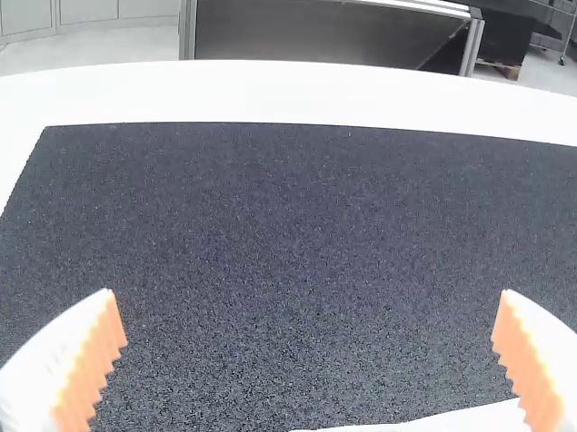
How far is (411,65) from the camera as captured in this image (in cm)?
131.5

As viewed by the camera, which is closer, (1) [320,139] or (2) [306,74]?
(1) [320,139]

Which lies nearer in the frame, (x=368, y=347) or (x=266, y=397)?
(x=266, y=397)

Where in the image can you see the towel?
(471, 421)

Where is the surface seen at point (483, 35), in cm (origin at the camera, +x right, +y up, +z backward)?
(118.6, 112.1, -269.0)

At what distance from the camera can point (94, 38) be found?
9.481ft

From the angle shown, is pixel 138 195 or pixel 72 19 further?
pixel 72 19

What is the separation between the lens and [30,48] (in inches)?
109.65

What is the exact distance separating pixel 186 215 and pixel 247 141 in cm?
15.9

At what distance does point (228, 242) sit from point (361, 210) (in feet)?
0.496

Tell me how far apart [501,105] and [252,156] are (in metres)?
0.504

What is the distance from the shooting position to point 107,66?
0.794 m

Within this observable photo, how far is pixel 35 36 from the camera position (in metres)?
2.880

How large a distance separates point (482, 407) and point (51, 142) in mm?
584

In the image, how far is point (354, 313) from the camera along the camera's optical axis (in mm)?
423

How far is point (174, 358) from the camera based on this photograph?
369 millimetres

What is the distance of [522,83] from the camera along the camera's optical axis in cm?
290.2

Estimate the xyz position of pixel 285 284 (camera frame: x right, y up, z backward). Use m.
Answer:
(-0.003, -0.061, -0.443)
